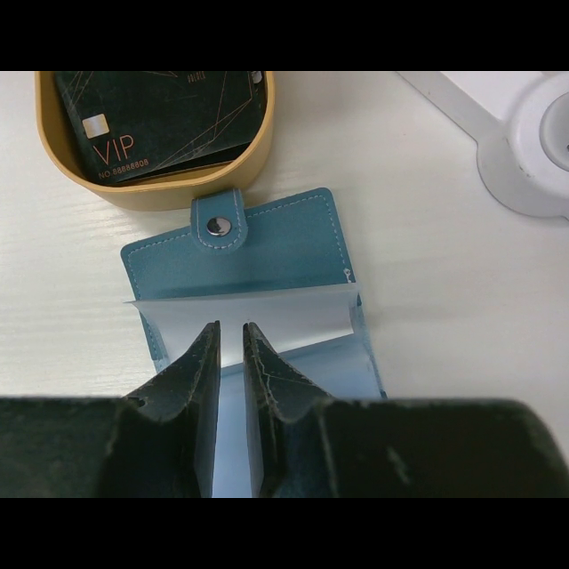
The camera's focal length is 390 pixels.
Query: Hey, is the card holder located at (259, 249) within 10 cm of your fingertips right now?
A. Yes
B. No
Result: A
